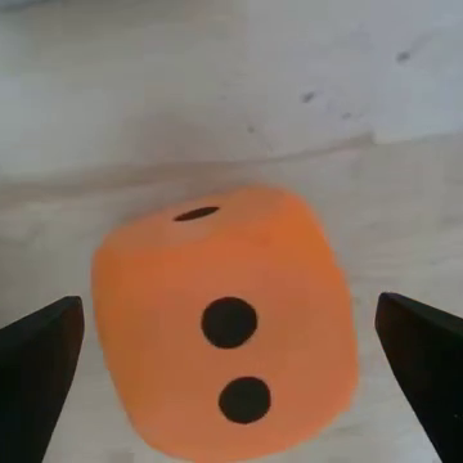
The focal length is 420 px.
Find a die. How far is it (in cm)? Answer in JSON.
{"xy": [220, 290], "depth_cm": 12.8}
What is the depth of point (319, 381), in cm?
13.8
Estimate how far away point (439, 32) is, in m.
0.188
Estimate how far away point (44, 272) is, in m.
0.207
